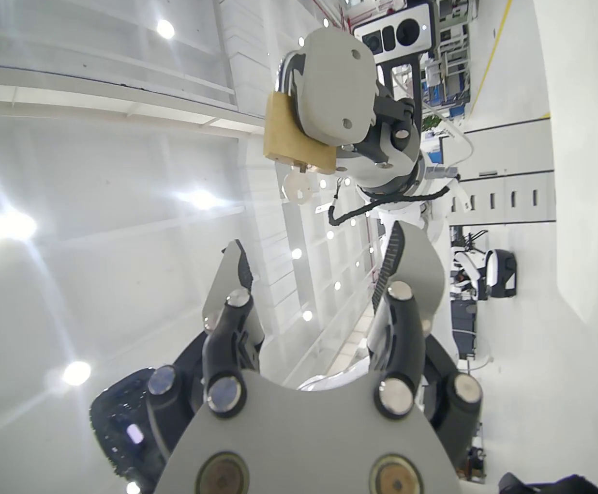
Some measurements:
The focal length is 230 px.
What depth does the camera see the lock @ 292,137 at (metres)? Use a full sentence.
Measured from the camera, the lock @ 292,137 is 0.117 metres away.
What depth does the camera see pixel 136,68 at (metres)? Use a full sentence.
Measured from the camera, pixel 136,68 is 2.412 metres away.
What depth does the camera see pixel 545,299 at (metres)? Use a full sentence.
Measured from the camera, pixel 545,299 is 2.233 metres away.
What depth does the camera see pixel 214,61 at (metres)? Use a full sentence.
Measured from the camera, pixel 214,61 is 3.144 metres away.
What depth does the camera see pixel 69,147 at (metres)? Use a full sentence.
Measured from the camera, pixel 69,147 is 2.165 metres away.
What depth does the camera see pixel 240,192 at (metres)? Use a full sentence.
Measured from the camera, pixel 240,192 is 3.703 metres away.
